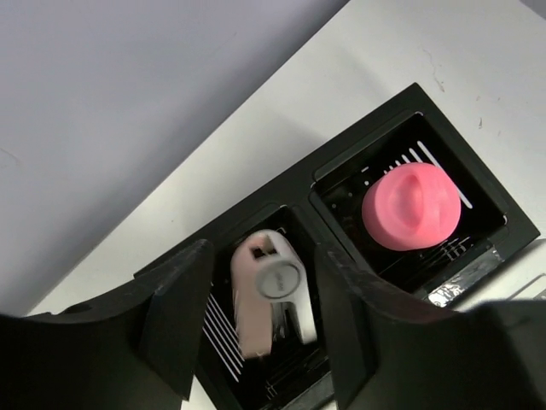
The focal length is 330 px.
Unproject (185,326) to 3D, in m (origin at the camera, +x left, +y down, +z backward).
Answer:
(0.027, 0.035, -0.100)

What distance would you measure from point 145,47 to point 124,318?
20.5cm

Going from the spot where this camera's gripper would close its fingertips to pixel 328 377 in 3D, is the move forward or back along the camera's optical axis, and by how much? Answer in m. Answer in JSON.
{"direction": "back", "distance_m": 0.051}

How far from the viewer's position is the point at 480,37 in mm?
338

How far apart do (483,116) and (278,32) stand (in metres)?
0.216

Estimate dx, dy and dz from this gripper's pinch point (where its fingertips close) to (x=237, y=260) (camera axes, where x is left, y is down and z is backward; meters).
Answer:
(0.013, 0.009, -0.018)

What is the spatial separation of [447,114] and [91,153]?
318 millimetres

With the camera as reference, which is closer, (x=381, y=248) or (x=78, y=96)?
(x=381, y=248)

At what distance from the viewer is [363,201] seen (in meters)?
0.180

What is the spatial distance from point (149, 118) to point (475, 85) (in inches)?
12.23

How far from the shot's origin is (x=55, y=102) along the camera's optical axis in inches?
7.63

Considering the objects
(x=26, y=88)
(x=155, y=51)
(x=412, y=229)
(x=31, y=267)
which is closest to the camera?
(x=412, y=229)

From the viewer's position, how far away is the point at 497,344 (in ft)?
0.104

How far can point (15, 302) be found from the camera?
0.299 metres

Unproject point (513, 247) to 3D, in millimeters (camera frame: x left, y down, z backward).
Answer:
(-125, 20, -173)

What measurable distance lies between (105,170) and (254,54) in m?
0.173

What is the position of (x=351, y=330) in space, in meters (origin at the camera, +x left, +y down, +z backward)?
(-0.016, 0.025, -0.068)

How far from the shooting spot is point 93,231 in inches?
12.31

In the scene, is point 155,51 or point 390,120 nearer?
point 390,120

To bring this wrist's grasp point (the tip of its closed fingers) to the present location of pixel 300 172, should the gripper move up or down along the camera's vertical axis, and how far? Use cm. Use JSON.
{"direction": "up", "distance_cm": 3.6}

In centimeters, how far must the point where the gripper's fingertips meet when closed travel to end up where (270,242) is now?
1.8

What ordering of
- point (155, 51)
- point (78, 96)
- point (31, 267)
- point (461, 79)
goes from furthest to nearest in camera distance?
point (461, 79)
point (31, 267)
point (155, 51)
point (78, 96)

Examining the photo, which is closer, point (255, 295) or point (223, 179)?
point (255, 295)

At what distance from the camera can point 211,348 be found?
0.550ft

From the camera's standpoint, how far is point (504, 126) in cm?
32.1

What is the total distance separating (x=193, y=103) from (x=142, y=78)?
7.2 centimetres

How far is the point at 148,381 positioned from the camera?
0.073 metres
